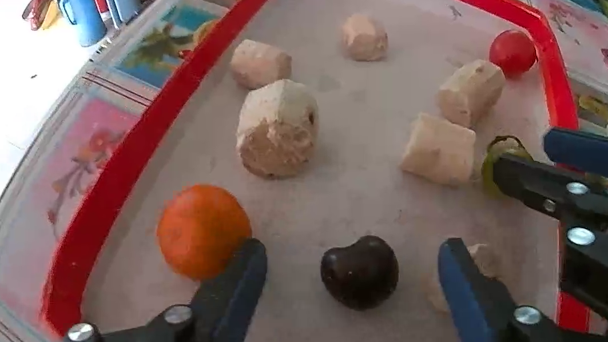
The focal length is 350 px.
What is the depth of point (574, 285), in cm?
7.5
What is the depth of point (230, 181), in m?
0.151
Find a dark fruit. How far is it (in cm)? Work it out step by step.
Position in the image: (359, 271)
Edges: (325, 288), (398, 261)
Span in pixels = sqrt((398 - 325)^2 + (288 - 261)^2) = 78 px
Real span ≈ 2.8 cm
Depth = focal length * real span / span in pixels = 350 * 2.8 / 78 = 12.6 cm
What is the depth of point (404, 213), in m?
0.155
